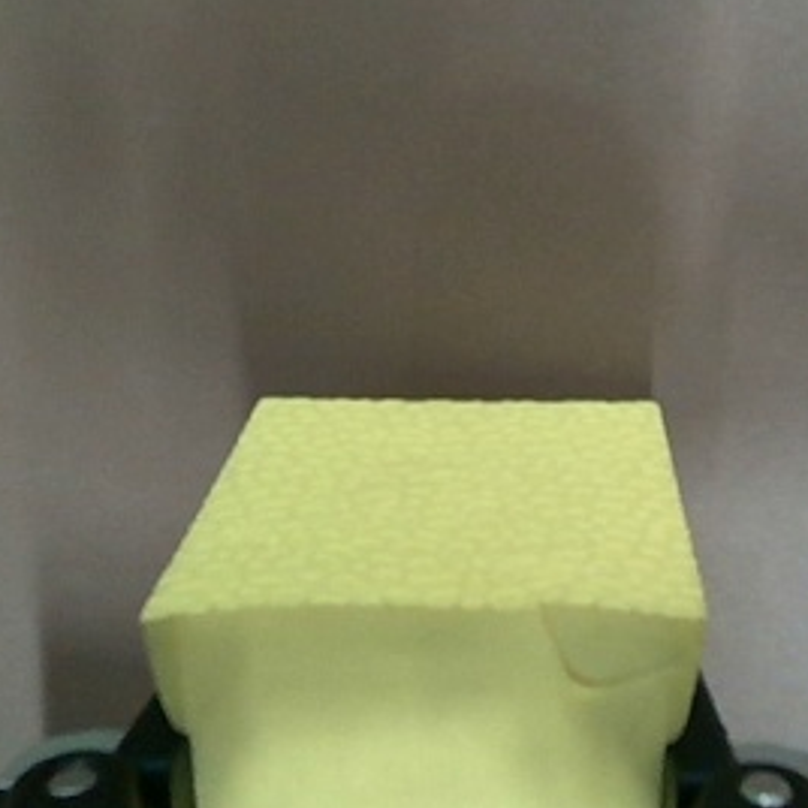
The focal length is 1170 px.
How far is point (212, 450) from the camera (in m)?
0.197
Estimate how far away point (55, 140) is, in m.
0.191
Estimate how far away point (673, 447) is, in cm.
18.1
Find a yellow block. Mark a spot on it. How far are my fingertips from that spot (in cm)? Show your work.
Where the fingertips would meet: pixel (445, 720), depth ≈ 16.4 cm
Yellow block: pixel (426, 613), depth ≈ 12.1 cm
Ahead = object depth - fingertip depth = 12.1 - 16.4 = -4.3 cm
Right of the fingertips ≈ 0.1 cm
Down from the fingertips ≈ -2.8 cm
Total distance = √(ahead² + right² + down²) = √((-4.3)² + 0.1² + (-2.8)²) = 5.1 cm
